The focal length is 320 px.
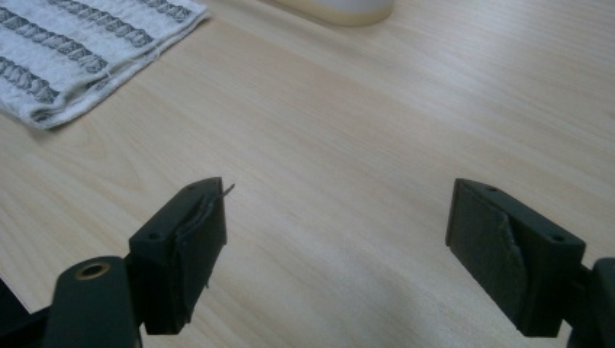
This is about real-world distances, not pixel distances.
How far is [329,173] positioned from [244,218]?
4.7cm

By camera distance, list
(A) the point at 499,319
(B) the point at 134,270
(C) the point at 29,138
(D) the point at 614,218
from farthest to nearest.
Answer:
(C) the point at 29,138 → (D) the point at 614,218 → (A) the point at 499,319 → (B) the point at 134,270

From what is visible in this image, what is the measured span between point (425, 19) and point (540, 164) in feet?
0.43

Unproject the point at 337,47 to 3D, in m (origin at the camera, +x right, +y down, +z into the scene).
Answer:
(0.020, -0.086, 0.213)

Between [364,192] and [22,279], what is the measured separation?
0.15 meters

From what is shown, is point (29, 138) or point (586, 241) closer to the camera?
point (586, 241)

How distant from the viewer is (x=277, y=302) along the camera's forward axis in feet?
0.41

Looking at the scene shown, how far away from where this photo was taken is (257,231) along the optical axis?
0.14m

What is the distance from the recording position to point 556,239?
0.06 metres

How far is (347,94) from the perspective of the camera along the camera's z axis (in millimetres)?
188

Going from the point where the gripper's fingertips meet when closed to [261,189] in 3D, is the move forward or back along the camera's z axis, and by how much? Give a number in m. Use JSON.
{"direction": "forward", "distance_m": 0.042}

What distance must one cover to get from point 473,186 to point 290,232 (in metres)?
0.08

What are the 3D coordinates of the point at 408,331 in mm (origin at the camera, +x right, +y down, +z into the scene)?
(39, 60, 120)

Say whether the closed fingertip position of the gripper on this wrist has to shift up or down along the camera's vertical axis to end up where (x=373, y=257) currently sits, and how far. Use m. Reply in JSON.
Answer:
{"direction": "down", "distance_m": 0.030}

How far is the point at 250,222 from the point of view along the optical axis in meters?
0.14

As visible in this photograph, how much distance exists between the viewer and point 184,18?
0.23 m

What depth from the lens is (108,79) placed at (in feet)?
0.63

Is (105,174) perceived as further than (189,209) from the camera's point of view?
Yes

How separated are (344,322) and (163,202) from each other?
99mm

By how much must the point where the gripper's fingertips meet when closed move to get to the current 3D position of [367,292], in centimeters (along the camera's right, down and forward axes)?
(1.6, 4.2, 1.6)

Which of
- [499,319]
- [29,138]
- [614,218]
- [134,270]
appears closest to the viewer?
[134,270]

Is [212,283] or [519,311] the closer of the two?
[519,311]

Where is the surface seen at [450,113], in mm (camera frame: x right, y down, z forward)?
(82, -34, 179)

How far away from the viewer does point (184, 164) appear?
16.3 cm

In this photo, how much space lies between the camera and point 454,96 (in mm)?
187

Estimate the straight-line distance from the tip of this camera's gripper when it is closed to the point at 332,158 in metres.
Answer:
0.05

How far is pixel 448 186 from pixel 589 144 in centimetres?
8.4
